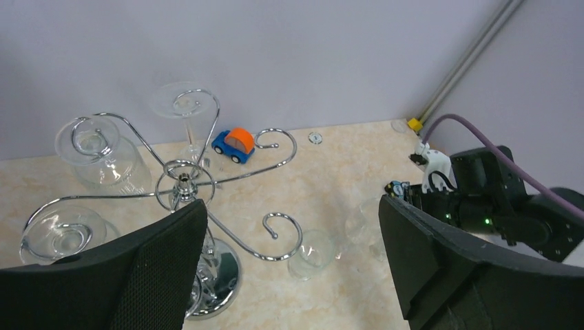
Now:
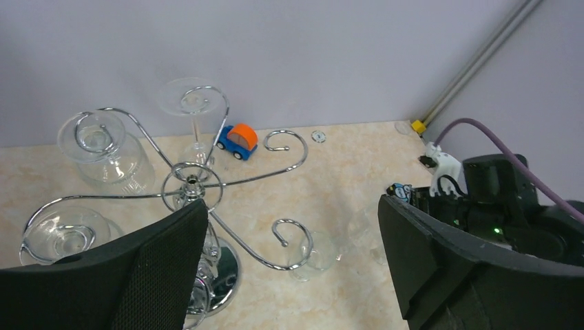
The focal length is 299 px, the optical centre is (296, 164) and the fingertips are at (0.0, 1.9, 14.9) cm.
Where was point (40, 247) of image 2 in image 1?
[39, 244]
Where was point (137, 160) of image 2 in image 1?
[132, 163]
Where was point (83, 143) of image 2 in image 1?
[80, 147]
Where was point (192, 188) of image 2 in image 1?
[185, 185]
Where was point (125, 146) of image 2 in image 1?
[120, 149]
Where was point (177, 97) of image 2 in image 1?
[169, 101]
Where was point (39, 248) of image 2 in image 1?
[38, 245]
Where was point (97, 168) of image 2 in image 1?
[94, 171]
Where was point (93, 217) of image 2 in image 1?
[90, 216]
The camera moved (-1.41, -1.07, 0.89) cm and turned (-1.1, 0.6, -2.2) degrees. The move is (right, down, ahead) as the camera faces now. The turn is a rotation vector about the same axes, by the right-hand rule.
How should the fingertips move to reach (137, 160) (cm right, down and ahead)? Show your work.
Same point in image 1: (132, 163)
Lens distortion: small
Corrected for the turn = (132, 163) rotated by (1.1, -0.6, 2.2) degrees = (128, 151)
Disparity in x = 128 − 137 = -9 px, too small to triangulate
Estimated depth ≈ 31.9 cm
Right of the camera ≈ -17.2 cm
Down from the camera ≈ -0.5 cm
Offset = (right, down, depth) − fingertips = (-17.2, -0.5, 31.9) − (0.0, 1.9, 14.9) = (-17.2, -2.4, 17.0) cm
Between the fingers? no
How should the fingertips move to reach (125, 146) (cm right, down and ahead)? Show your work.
Same point in image 1: (120, 149)
Lens distortion: small
Corrected for the turn = (120, 149) rotated by (1.1, -0.6, 2.2) degrees = (116, 136)
Disparity in y = 136 − 146 = -10 px
Pixels from centre = 136 − 164 = -28 px
Depth = (focal length × move down − pixels from centre × move ahead) ÷ disparity = (299 × (-1.07) − (-28) × 0.89) ÷ (-10) = (-319.93 − (-24.92)) ÷ (-10) = -295.01 ÷ (-10) = 29.5 cm
Right of the camera ≈ -17.1 cm
Down from the camera ≈ -1.8 cm
Offset = (right, down, depth) − fingertips = (-17.1, -1.8, 29.5) − (0.0, 1.9, 14.9) = (-17.1, -3.7, 14.6) cm
Between the fingers? no
